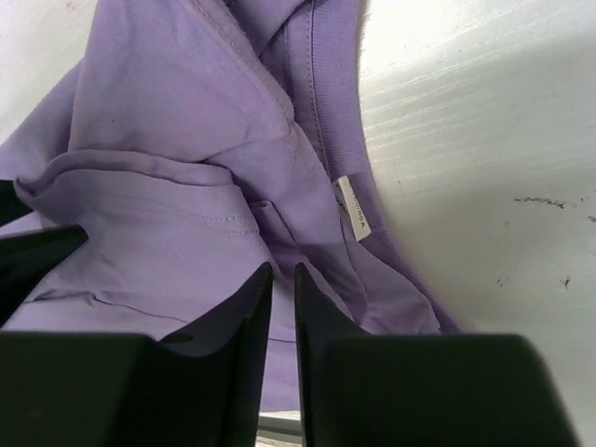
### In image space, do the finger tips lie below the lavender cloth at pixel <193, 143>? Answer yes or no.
Yes.

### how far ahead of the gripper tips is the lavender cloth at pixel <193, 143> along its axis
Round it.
It's 4 cm.

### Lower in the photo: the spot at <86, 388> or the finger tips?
The spot at <86, 388> is lower in the photo.

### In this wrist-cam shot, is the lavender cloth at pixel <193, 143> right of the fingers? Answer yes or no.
no

